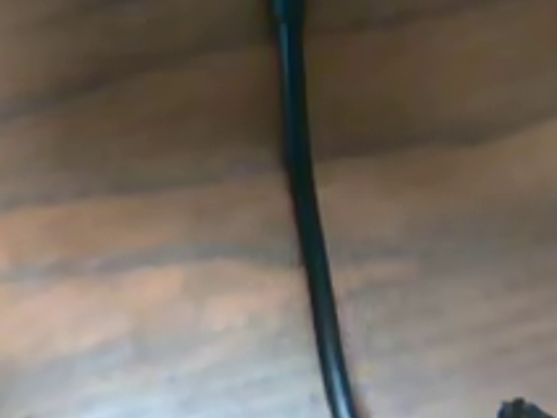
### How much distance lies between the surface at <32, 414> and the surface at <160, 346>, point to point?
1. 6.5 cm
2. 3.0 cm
2.

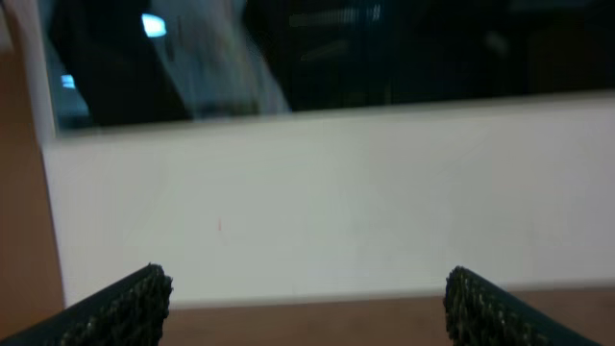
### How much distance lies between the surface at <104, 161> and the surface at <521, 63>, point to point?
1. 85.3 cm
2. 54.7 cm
1.

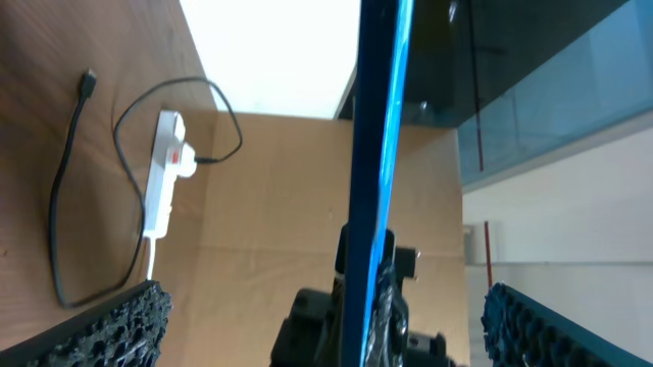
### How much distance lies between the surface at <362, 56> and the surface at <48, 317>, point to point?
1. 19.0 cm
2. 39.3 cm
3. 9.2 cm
2.

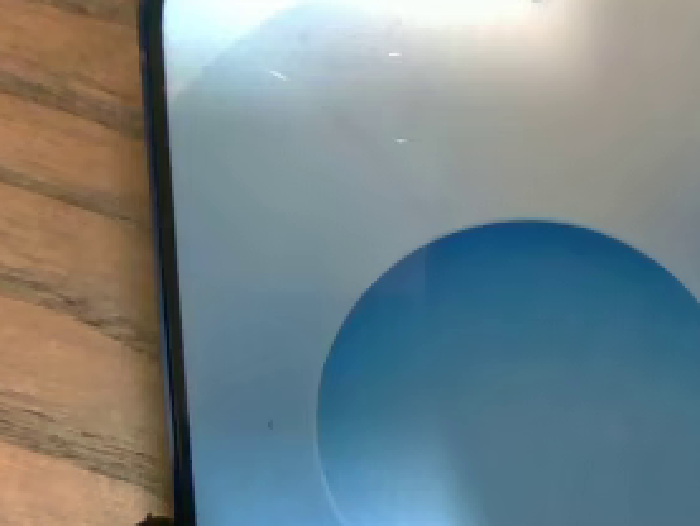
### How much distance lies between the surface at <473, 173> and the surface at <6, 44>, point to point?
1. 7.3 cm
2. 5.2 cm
2.

